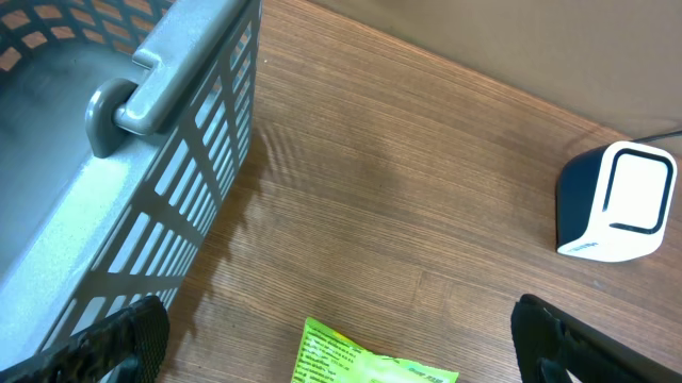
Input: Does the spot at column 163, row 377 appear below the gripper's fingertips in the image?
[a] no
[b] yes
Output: b
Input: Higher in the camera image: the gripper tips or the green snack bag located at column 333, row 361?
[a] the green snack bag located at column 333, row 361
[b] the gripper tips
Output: b
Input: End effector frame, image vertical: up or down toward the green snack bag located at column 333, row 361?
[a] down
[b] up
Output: a
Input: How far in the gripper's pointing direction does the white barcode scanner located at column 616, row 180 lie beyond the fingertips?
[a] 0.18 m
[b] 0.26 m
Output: b
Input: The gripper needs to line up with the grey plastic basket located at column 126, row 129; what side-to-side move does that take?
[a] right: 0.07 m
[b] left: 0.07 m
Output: b
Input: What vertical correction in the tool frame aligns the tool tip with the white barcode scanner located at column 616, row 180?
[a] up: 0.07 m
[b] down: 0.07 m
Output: b
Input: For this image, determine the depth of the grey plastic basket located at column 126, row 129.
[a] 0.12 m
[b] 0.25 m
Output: a
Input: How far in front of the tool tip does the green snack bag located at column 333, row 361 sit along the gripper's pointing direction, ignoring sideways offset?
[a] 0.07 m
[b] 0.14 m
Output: b
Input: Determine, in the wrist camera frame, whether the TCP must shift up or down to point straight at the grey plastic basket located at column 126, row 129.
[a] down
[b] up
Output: b
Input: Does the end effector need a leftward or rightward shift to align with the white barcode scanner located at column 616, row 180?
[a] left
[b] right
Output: b
